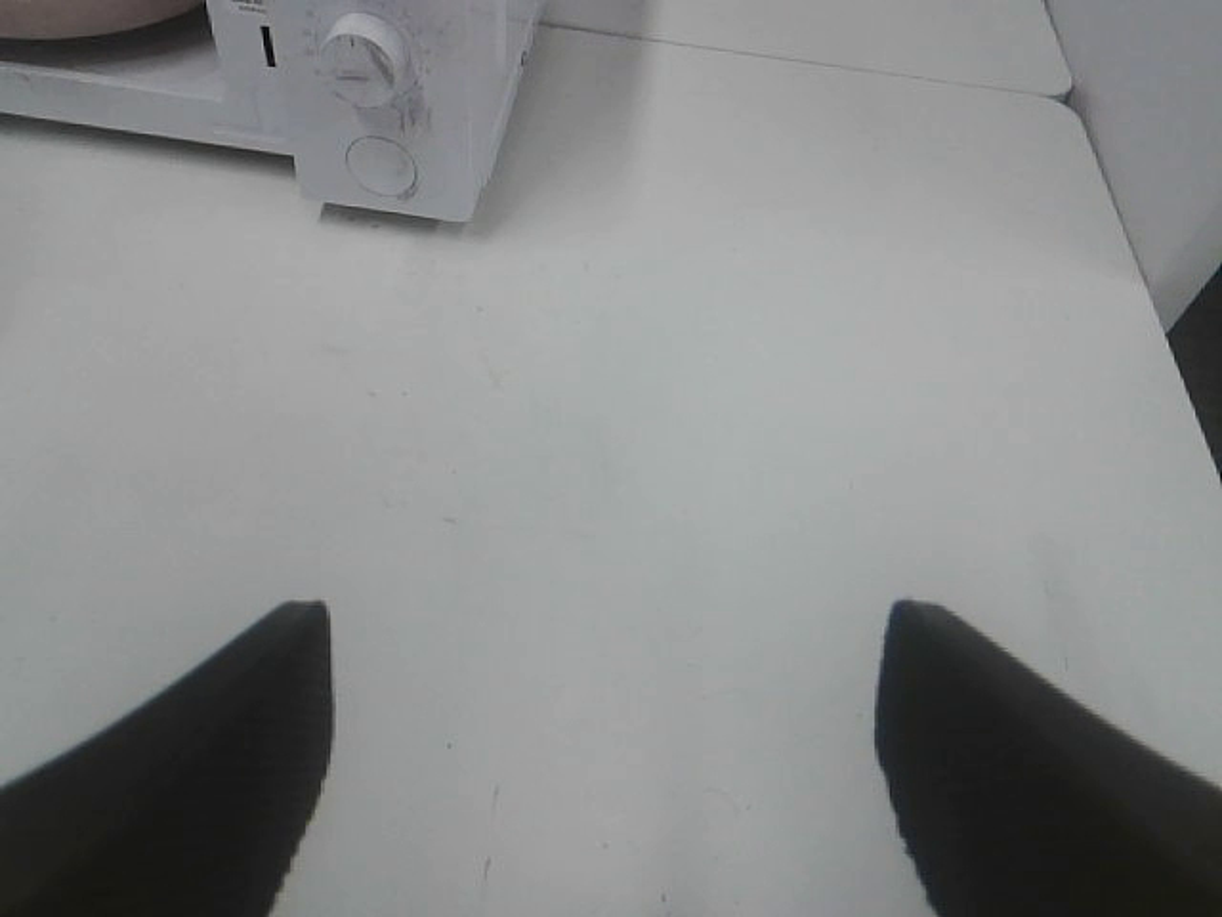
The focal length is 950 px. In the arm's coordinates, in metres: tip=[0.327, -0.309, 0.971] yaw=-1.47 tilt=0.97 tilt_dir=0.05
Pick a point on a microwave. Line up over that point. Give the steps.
Microwave: pixel (384, 96)
Where the gripper would land: below the picture
Error right in the picture ≈ -0.084 m
Error up in the picture ≈ 0.333 m
Picture right, in the arm's axes = (cos(yaw), sin(yaw)) = (cos(-1.47), sin(-1.47)) = (0.101, -0.995)
Picture up, in the arm's axes = (-sin(yaw), cos(yaw)) = (0.995, 0.101)
Move = error right · picture right + error up · picture up = -0.084 · (0.101, -0.995) + 0.333 · (0.995, 0.101) = (0.323, 0.117) m
Goal = tip + move = (0.327, -0.309) + (0.323, 0.117) = (0.650, -0.192) m
Length of the move = √(0.323² + 0.117²) = 0.344 m
Lined up already (within 0.02 m)? 0.344 ≥ 0.02, so no
